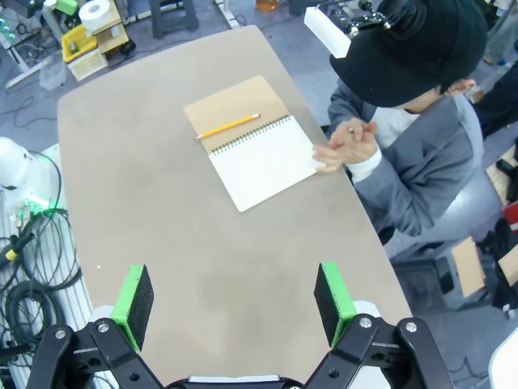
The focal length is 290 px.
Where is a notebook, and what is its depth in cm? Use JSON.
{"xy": [260, 157], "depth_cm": 60.5}
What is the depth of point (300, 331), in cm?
51.0
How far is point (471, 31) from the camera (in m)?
0.233
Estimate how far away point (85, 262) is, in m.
0.525
